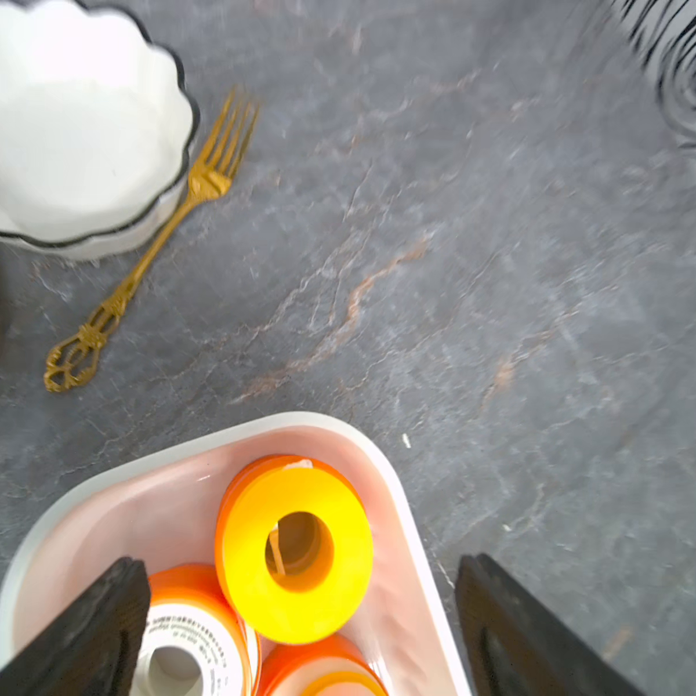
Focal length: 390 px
- Which way should you move, and how far in each direction, so you point directly at the yellow-topped spool? Answer in a sentence.
- For a straight-on approach to the yellow-topped spool, shift the end effector 20 millimetres left and 50 millimetres down.
- How far ahead along the tool axis is the gold fork from the TCP? Answer in a sentence.
- The forward offset of the gold fork from the gripper's fingertips along the gripper's pointing direction is 177 millimetres.
- Where's the gold fork relative to the claw, left or right? Answer in a sentence.
- To line up with the gold fork, the gripper must shift left.
- Please report the up or down distance, in the wrist camera image, between the gripper's pointing line and the gold fork. Answer in a sentence.
- In the tool frame, the up-or-down offset from the tool line to the gold fork is 37 millimetres up.
- What's the depth to the yellow-topped spool? Answer in a sentence.
- The camera sees the yellow-topped spool at a depth of 147 millimetres.
